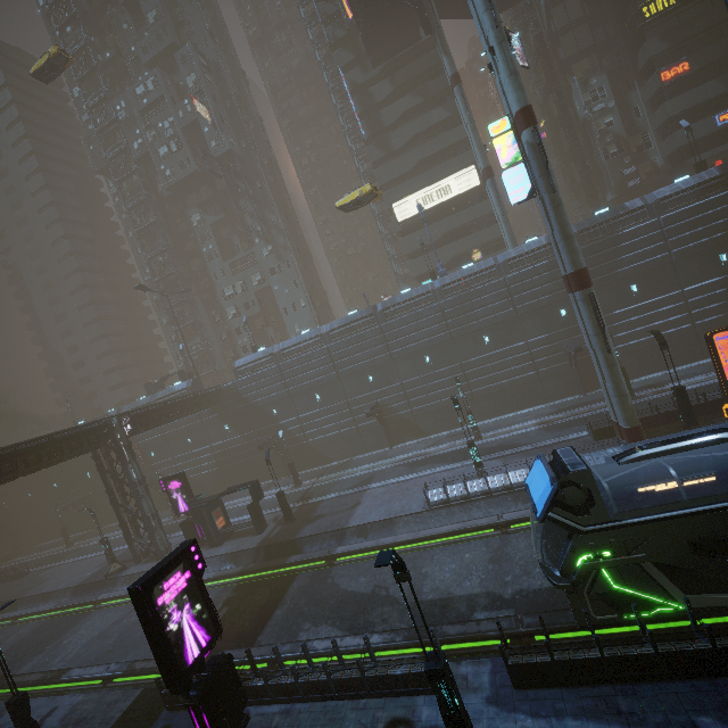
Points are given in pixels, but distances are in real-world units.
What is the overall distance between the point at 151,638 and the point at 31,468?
782 inches

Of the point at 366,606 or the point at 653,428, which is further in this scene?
the point at 653,428

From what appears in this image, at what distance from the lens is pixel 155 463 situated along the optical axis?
4544 centimetres

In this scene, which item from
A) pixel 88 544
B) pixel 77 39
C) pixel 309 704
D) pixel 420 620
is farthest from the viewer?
pixel 77 39

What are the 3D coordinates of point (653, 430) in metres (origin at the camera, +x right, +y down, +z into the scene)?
(16.75, 3.85, 21.06)

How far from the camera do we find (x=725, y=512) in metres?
9.33

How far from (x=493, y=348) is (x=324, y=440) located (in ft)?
63.9

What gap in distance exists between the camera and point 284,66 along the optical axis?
73.7m

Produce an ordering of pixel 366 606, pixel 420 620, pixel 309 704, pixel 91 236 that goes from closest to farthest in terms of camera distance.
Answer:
pixel 309 704, pixel 420 620, pixel 366 606, pixel 91 236

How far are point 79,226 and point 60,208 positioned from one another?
11.5 ft

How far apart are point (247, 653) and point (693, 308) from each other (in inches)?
1468

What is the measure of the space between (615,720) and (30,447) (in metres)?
30.8

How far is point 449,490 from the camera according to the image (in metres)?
21.6

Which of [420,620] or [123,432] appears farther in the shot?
[123,432]

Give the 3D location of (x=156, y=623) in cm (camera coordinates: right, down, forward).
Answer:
(-590, 739, 1035)

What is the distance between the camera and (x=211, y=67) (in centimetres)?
5172

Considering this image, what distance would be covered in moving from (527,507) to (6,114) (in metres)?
96.3

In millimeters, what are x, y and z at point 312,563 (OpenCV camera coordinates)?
(-3119, 12031, 21938)

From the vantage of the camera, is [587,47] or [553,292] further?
[587,47]

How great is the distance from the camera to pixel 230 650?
639 inches

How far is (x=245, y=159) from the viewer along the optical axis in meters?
52.2

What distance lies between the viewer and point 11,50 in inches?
2534

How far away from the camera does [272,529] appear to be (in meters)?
27.0
